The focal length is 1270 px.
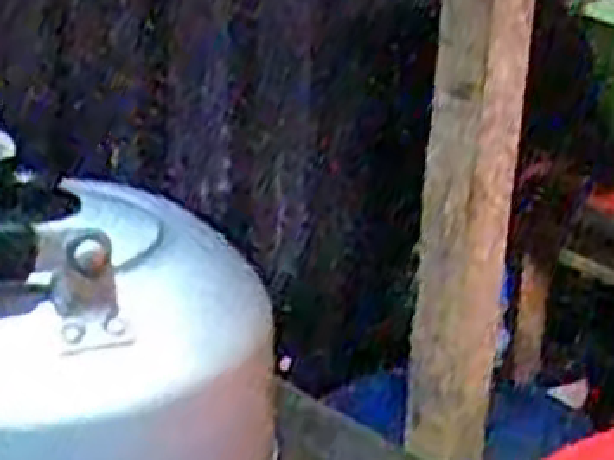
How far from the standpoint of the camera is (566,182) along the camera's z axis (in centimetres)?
93.9

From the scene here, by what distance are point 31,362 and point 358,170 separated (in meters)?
0.24

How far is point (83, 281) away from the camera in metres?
0.51

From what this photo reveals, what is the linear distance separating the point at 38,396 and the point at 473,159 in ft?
0.89

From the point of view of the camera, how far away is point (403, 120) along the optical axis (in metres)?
0.67

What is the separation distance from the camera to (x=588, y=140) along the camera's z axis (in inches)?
35.89

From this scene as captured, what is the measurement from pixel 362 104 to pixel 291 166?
6.5 centimetres

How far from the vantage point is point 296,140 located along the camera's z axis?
0.69m

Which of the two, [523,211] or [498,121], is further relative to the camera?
[523,211]

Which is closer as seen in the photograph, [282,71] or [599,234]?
[282,71]

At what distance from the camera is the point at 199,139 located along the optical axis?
0.75 metres

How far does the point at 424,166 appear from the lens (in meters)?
0.68

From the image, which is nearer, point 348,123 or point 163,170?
point 348,123

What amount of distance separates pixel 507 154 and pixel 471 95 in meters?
0.06

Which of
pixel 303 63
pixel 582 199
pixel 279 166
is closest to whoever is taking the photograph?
pixel 303 63

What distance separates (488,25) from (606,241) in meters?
0.32

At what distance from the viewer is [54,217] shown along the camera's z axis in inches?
23.60

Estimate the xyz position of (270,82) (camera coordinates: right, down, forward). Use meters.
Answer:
(-0.019, -0.078, 0.678)

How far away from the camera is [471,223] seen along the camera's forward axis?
2.305 ft

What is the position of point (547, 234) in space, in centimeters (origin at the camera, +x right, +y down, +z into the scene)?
(18.5, 0.3, 96.6)

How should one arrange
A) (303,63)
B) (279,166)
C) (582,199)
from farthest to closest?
(582,199), (279,166), (303,63)

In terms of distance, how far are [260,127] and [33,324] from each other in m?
0.23

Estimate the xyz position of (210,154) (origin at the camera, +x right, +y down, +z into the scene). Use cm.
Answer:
(-5.6, -4.3, 74.2)
